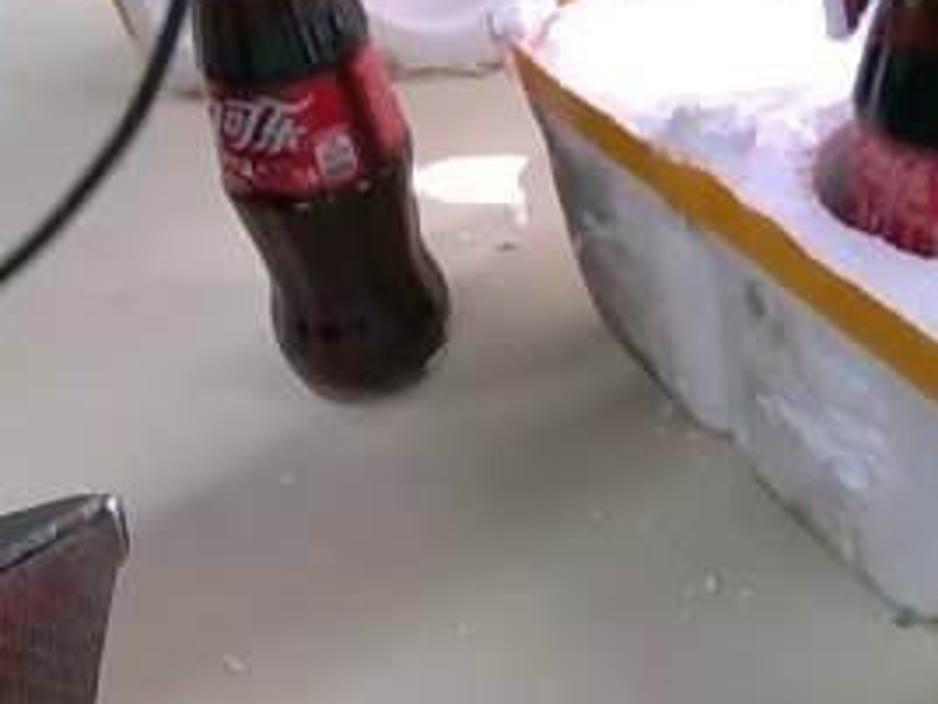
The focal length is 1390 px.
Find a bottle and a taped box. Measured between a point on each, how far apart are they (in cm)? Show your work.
Bottle: pixel (306, 120), depth ≈ 37.0 cm
Taped box: pixel (922, 404), depth ≈ 26.6 cm
Gap in the image plane ≈ 14.9 cm
Depth gap = 37.0 − 26.6 = 10.4 cm
Total distance = √(gap in the image plane² + depth gap²) = √(14.9² + 10.4²) = 18.2 cm
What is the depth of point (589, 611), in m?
0.360
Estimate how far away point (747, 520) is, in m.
0.368
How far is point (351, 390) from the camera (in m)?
0.427
